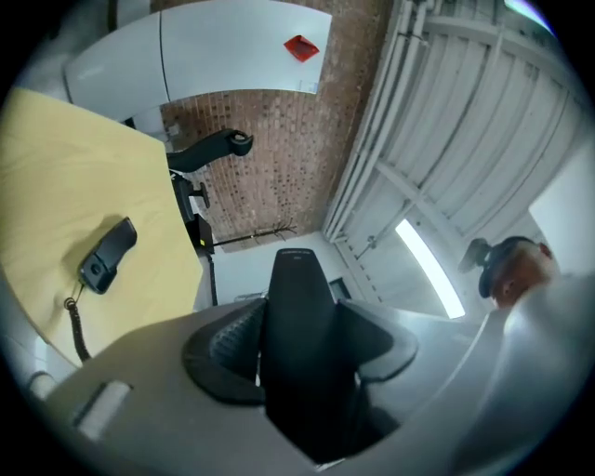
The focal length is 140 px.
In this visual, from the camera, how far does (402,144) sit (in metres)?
1.33

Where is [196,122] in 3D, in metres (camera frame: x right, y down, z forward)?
(-0.906, -0.978, 0.871)

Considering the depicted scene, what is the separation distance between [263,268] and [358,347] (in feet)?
8.76

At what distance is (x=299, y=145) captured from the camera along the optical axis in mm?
1453

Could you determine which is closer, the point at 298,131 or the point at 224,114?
the point at 224,114

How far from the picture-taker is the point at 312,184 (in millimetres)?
2030

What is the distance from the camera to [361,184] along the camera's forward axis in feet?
5.71

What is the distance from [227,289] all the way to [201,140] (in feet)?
7.61

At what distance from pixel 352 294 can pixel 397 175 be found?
2294 millimetres

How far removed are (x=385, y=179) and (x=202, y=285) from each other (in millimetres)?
3150

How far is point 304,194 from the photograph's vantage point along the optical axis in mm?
2147

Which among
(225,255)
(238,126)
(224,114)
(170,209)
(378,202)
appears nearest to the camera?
(170,209)

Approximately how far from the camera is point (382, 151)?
1572 mm

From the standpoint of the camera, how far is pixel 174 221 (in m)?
0.44

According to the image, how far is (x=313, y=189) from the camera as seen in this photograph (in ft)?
6.95

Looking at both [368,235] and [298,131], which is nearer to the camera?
[298,131]

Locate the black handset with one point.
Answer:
(110,253)

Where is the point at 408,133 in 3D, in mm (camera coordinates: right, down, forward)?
(1297, -1186, 1198)
